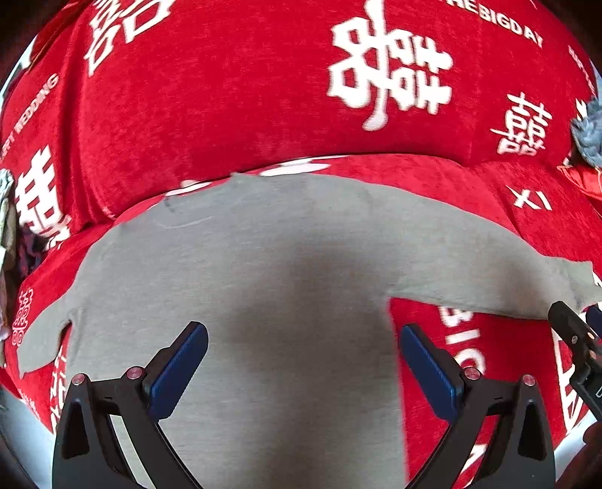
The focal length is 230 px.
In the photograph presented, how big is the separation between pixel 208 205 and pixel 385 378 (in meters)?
0.295

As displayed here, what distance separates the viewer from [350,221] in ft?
0.776

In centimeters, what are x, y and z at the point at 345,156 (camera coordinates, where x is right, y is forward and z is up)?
(6.7, 34.4, 16.1)

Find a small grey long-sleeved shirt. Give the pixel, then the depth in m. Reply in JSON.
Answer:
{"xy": [263, 271], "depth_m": 0.216}

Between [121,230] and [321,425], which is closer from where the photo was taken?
[321,425]

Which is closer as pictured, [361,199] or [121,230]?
[361,199]

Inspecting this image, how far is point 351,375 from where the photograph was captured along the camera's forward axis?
0.495 ft

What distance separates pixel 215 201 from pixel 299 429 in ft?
0.951

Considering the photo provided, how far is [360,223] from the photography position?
233 millimetres

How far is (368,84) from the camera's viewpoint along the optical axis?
23.4cm

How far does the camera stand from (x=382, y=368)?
15.0cm

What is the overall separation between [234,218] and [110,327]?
8.33 inches

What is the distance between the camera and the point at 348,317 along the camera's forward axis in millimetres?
178

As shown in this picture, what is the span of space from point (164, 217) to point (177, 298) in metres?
0.162

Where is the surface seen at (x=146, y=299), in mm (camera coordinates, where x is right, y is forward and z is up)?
(-176, 218, -48)

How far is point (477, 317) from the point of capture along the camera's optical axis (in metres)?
0.161

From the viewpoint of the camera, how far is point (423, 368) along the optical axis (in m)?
0.080

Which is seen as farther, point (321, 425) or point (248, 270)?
point (248, 270)
